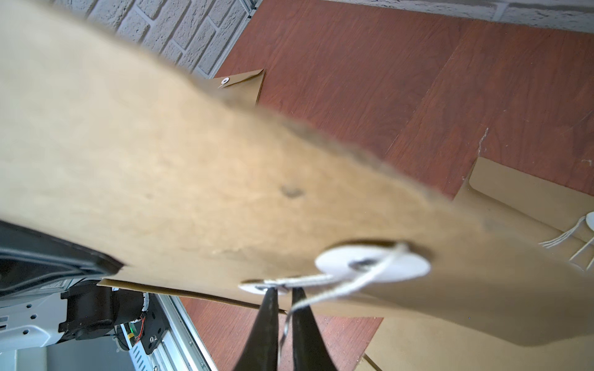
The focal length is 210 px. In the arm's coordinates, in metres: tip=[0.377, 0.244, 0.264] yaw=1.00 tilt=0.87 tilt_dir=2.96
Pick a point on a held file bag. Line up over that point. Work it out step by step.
Held file bag: at (160, 160)
Spot straight below the gripper: (354, 270)
Error right in the image: about 0.010 m, ignoring height (the point only appears left of the landing spot because of the viewpoint)
Error up in the image: about 0.033 m
Image right, in the arm's axes = (cos(yaw), sin(yaw)) = (cos(1.00), sin(1.00)) = (0.540, 0.841)
Image up, in the arm's axes = (-sin(yaw), cos(yaw)) = (-0.841, 0.540)
Move = error right * image right + error up * image up = 0.010 * (0.540, 0.841) + 0.033 * (-0.841, 0.540) = (-0.022, 0.026) m
Target = tip + move = (0.377, 0.244) + (-0.022, 0.026) = (0.355, 0.270) m
Distance to move = sqrt((-0.022)^2 + 0.026^2) = 0.034 m
Already lined up (within 0.02 m)? 0.034 >= 0.02, so no
